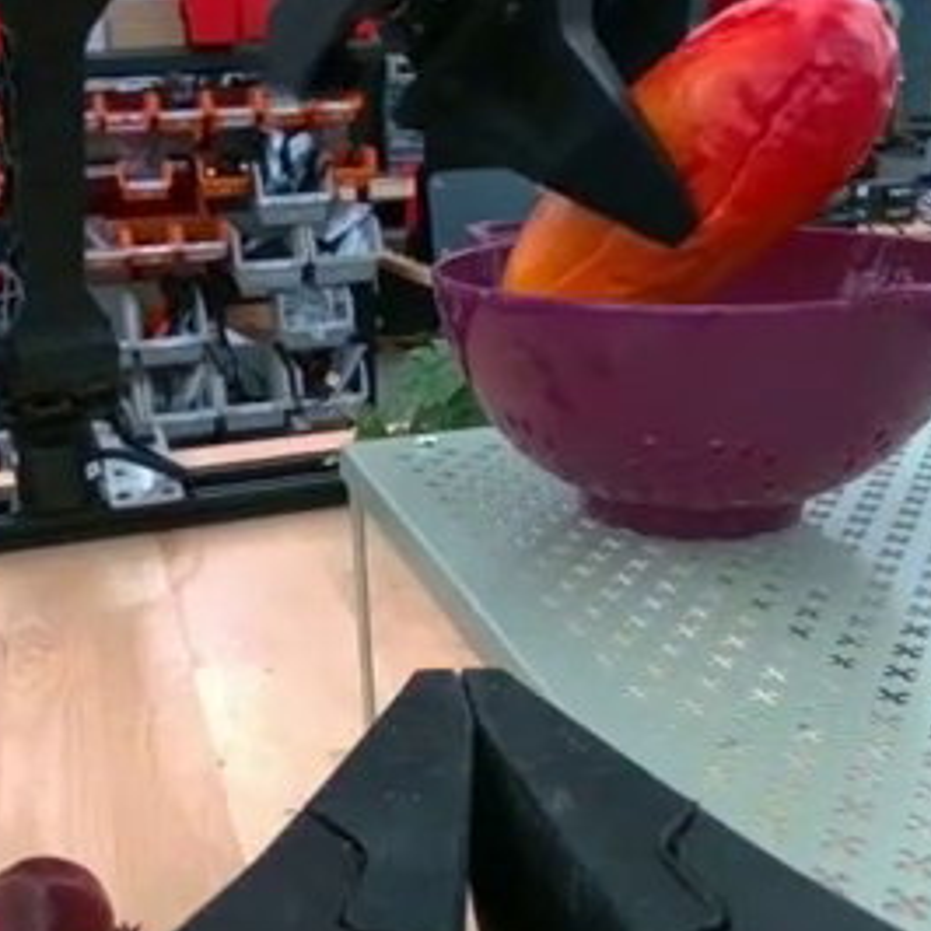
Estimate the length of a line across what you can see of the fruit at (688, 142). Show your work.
Real span ≈ 5.4 cm
Opposite edges: (634, 88), (785, 239)
Apparent span = √((785 − 634)² + (239 − 88)²) = 214 px
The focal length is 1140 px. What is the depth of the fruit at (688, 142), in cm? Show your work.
Distance from the camera = focal length × real span ÷ apparent span = 1140 × 5.4 ÷ 214 = 28.8 cm
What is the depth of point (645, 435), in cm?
27.4
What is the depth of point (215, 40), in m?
2.259
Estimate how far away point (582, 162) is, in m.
0.289
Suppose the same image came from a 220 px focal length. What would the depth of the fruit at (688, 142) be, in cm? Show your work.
Distance from the camera = focal length × real span ÷ apparent span = 220 × 5.4 ÷ 214 = 5.6 cm
